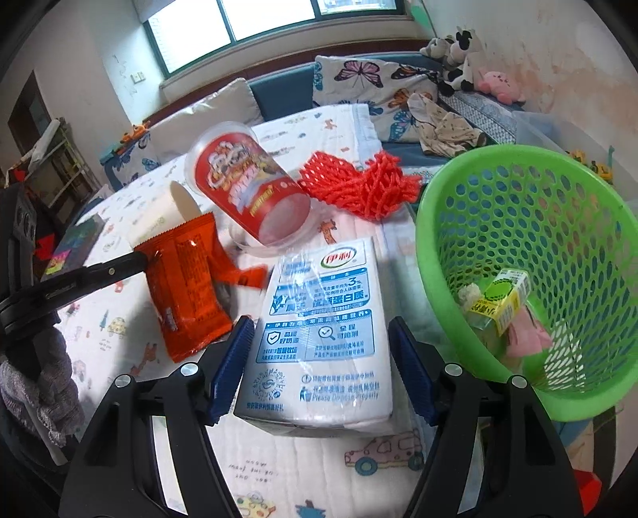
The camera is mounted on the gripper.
Q1. Point to the green basket, then give the depth in inches. Format: JSON
A1. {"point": [431, 247], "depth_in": 6}

Q2. Which is further off, the spot at x=306, y=324 or the spot at x=370, y=210? Format: JSON
A2. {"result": "spot at x=370, y=210"}

Q3. How far is it from the spot at x=362, y=421 over to the spot at x=174, y=96 (inches)? A rough figure will do. Format: JSON
A3. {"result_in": 90}

Q4. If you stretched a string from the spot at x=428, y=154 straight to the orange wrapper at x=188, y=287, how long would it be (inches)? A rough figure will do. Format: JSON
A4. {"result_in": 35}

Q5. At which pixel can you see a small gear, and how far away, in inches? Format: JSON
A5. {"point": null, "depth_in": null}

Q6. Do you have the red cup in sight? Format: JSON
A6. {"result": true}

